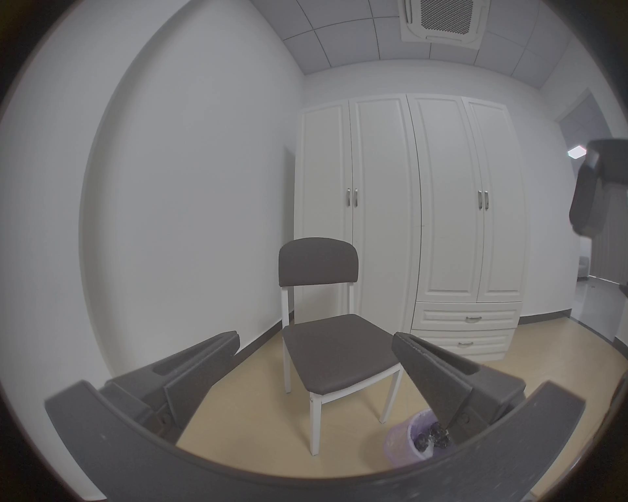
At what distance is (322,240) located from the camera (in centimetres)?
74.9

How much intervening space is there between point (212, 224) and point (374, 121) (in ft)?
3.750

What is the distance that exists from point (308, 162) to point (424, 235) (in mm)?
861

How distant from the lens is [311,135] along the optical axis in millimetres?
1038

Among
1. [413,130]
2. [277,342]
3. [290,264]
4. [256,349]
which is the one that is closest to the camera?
[290,264]

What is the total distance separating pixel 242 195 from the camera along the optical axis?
3.136 feet

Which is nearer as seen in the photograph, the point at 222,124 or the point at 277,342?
the point at 222,124

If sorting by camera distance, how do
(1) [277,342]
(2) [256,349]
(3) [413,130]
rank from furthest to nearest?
(1) [277,342]
(2) [256,349]
(3) [413,130]

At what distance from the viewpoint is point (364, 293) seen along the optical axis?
1.001 m

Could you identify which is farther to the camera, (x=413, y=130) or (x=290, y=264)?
(x=413, y=130)

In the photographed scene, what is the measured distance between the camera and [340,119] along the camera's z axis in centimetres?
95.4

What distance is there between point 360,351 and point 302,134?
1.321 metres

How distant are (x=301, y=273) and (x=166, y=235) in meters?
0.594

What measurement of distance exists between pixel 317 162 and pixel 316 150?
9.5 cm

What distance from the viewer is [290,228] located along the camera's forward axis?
1503 mm

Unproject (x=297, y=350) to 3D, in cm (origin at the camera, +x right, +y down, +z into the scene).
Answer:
(-5.4, 32.5, 50.7)

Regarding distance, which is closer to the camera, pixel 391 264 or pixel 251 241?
pixel 391 264

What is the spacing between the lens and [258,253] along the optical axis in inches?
44.24

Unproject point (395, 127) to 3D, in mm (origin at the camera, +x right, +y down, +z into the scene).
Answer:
(505, -767, 839)

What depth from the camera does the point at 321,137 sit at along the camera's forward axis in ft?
3.325

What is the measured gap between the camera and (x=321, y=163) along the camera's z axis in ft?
3.385

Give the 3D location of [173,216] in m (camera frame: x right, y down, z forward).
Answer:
(-0.595, -0.148, 0.584)

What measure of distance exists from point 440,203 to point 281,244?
3.773 ft
